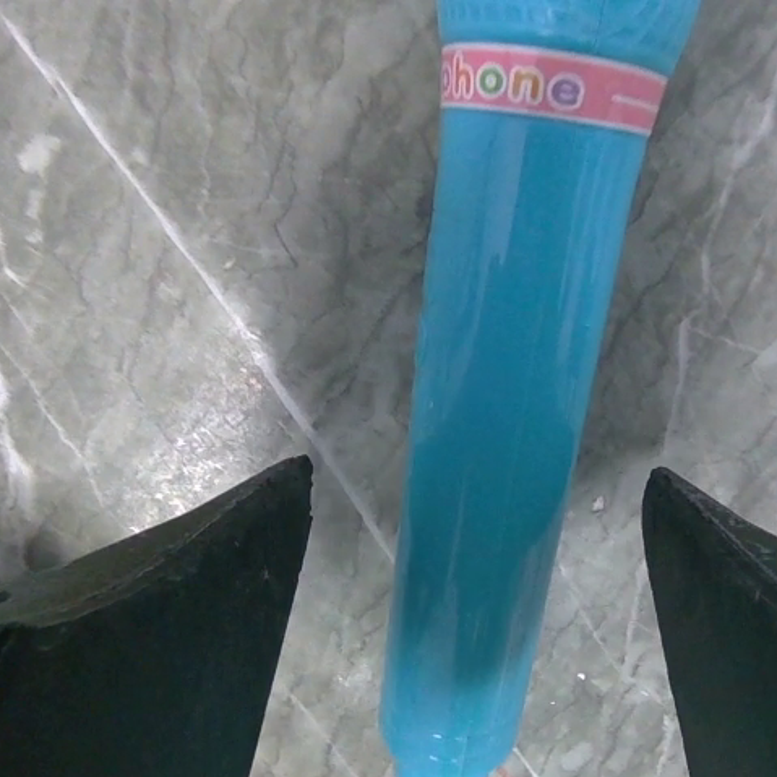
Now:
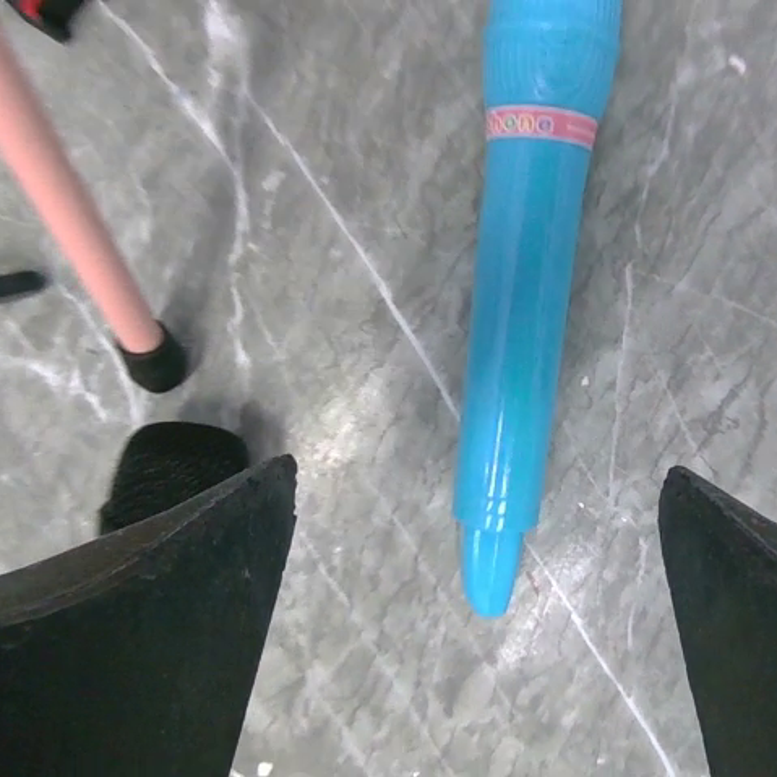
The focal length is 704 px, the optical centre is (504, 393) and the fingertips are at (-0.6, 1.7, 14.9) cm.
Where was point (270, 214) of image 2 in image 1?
[39, 217]
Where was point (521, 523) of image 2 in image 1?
[490, 762]
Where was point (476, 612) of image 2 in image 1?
out of view
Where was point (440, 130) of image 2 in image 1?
[356, 65]
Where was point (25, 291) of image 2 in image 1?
out of view
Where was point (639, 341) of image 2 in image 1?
[691, 443]
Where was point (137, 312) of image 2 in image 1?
out of view
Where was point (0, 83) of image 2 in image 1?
out of view
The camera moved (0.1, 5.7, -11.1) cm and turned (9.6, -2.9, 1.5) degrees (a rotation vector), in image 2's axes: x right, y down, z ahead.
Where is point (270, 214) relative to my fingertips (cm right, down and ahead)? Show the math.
In image 1: (39, 217)
Lens distortion: small
Without the rotation = (39, 217) rotated by (-9.6, 2.9, -1.5) degrees = (97, 353)
Shift in x = 97 - 270 = -173 px
Pixels from centre = 97 - 504 = -407 px
Depth = (focal length * move right - pixels from centre * move ahead) / shift = (704 * 0.1 - (-407) * (-11.1)) / (-173) = (70.4 - 4517.7) / (-173) = -4447.3 / (-173) = 25.7 cm
Right of the camera = (x - centre x) * depth / focal length = (270 - 504) * 25.7 / 704 = -8.5 cm
Down from the camera = (y - centre y) * depth / focal length = (214 - 393) * 25.7 / 704 = -6.5 cm
Offset = (right, down, depth) - fingertips = (-8.5, -6.5, 25.7) - (-0.6, 1.7, 14.9) = (-7.9, -8.2, 10.8) cm
If I closed now, would that point be between the fingertips? no
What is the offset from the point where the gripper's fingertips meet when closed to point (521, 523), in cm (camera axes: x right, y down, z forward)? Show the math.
In image 1: (490, 762)
Lens distortion: small
Without the rotation = (490, 762) rotated by (-9.6, 2.9, -1.5) degrees = (539, 929)
Shift in y = 929 - 523 = 406 px
Pixels from centre = 929 - 393 = 536 px
Depth = (focal length * move down - pixels from centre * move ahead) / shift = (704 * 5.7 - 536 * (-11.1)) / 406 = (4012.8 - (-5949.6)) / 406 = 9962.4 / 406 = 24.5 cm
Right of the camera = (x - centre x) * depth / focal length = (521 - 504) * 24.5 / 704 = 0.6 cm
Down from the camera = (y - centre y) * depth / focal length = (523 - 393) * 24.5 / 704 = 4.5 cm
Offset = (right, down, depth) - fingertips = (0.6, 4.5, 24.5) - (-0.6, 1.7, 14.9) = (1.2, 2.8, 9.6) cm
If I closed now, would that point be between the fingertips? no
